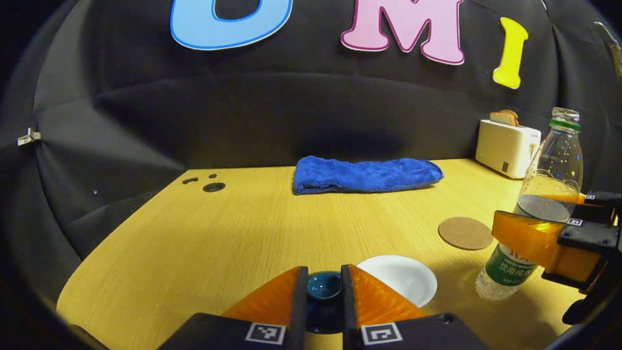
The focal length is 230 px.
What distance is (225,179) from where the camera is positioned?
53.9cm

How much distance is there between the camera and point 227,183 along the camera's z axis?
1.708ft

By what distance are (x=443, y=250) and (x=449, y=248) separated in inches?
0.40

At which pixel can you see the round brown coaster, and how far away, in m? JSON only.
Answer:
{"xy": [465, 233], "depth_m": 0.272}

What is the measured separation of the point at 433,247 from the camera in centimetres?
26.3

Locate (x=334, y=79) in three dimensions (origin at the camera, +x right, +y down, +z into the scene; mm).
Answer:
(53, -253, 470)

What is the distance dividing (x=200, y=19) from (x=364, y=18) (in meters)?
0.382

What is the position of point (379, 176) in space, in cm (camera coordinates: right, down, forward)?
(16.1, 0.5, 50.3)

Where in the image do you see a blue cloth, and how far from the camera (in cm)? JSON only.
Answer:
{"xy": [367, 174], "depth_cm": 52.3}

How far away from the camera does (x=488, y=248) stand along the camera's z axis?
22.7 cm

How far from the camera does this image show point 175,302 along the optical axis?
6.84 inches

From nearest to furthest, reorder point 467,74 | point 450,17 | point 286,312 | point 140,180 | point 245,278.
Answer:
1. point 286,312
2. point 245,278
3. point 450,17
4. point 467,74
5. point 140,180

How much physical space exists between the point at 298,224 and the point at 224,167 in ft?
1.155

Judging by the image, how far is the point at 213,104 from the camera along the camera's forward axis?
477mm

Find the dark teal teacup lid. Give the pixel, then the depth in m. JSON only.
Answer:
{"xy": [323, 286], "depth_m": 0.114}

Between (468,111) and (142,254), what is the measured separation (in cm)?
86.0

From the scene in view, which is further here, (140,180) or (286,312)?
(140,180)

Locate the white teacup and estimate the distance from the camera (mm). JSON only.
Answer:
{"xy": [399, 275], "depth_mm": 179}

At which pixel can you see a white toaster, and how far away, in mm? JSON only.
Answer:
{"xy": [506, 148], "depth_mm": 439}

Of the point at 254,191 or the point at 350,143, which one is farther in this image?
the point at 350,143

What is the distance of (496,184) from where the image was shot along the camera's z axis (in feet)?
1.404

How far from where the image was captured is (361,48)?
16.69 inches
